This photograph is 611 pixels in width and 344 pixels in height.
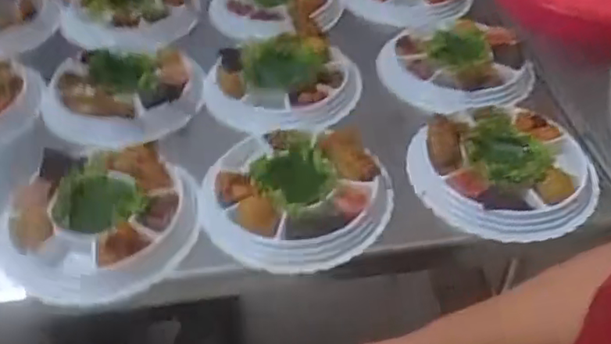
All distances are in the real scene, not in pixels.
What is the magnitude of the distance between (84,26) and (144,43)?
10.7 cm

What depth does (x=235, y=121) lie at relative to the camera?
2.890 feet

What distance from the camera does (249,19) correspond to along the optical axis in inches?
42.71

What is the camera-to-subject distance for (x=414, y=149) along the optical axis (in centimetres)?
80.3

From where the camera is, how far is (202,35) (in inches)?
40.98

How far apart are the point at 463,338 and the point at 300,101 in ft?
1.539

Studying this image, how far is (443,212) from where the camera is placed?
736 millimetres

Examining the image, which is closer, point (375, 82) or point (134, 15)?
point (375, 82)

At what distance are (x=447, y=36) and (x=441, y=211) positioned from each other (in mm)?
358

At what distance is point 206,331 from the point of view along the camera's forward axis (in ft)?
3.354

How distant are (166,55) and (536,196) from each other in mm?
556

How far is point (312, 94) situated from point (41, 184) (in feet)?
1.264

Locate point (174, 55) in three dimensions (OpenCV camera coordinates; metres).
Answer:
(-0.196, -0.174, 0.922)

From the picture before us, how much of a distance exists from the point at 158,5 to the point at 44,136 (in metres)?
0.333

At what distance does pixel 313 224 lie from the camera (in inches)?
28.03

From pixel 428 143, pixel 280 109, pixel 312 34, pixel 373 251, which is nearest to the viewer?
pixel 373 251

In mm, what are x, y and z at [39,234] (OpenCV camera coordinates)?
(-297, 69, 691)

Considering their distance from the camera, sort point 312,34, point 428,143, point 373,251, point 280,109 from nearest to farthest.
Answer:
point 373,251, point 428,143, point 280,109, point 312,34

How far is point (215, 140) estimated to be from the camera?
2.892 feet

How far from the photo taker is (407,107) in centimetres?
89.6

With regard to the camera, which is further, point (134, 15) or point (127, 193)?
point (134, 15)

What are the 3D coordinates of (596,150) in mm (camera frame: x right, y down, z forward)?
(404, -30, 846)

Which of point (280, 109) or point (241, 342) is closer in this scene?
point (280, 109)
